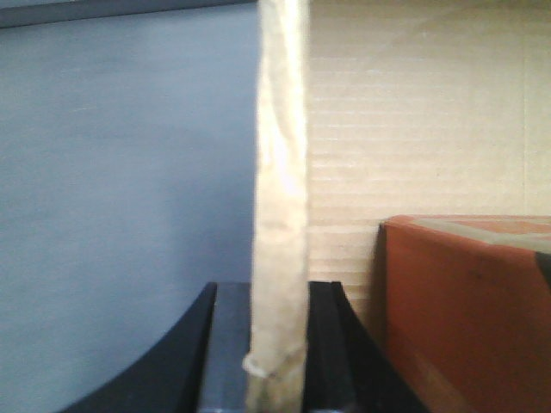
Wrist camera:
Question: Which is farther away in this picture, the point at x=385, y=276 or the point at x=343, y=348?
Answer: the point at x=385, y=276

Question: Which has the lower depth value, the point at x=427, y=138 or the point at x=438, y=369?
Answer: the point at x=438, y=369

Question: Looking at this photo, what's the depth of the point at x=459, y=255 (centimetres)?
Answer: approx. 13.8 centimetres

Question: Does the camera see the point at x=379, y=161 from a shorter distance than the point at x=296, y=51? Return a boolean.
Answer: false

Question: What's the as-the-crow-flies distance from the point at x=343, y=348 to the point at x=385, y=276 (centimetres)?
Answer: approx. 16.1 centimetres

